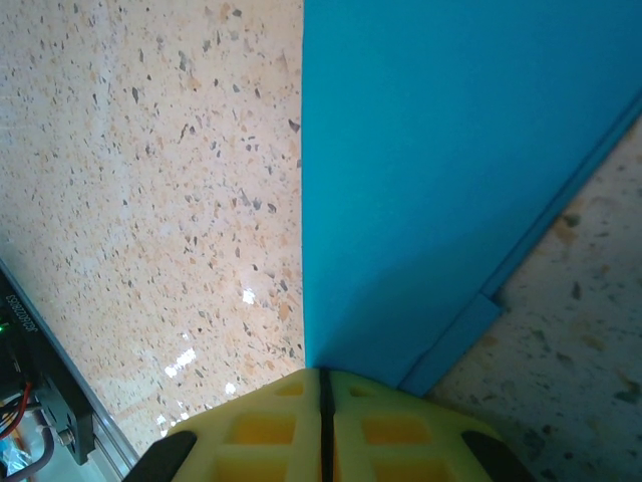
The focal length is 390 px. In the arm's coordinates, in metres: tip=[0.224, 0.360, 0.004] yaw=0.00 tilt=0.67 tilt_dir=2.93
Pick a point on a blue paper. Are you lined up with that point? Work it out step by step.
Blue paper: at (451, 151)
Going straight down, the gripper lands at: (330, 389)
Gap right in the picture ≈ 0.025 m
Gap up in the picture ≈ 0.057 m
Picture right, in the arm's axes = (cos(yaw), sin(yaw)) = (cos(0.00), sin(0.00)) = (1.000, 0.000)
Picture up, in the arm's axes = (-sin(yaw), cos(yaw)) = (0.000, 1.000)
Move = gap right × picture right + gap up × picture up = 0.025 × (1.000, 0.000) + 0.057 × (0.000, 1.000) = (0.025, 0.057) m
New position = tip + move = (0.224, 0.360) + (0.025, 0.057) = (0.249, 0.417) m
Length of the move = √(0.025² + 0.057²) = 0.062 m
Lined up (within 0.02 m)? 0.062 ≥ 0.02, so no
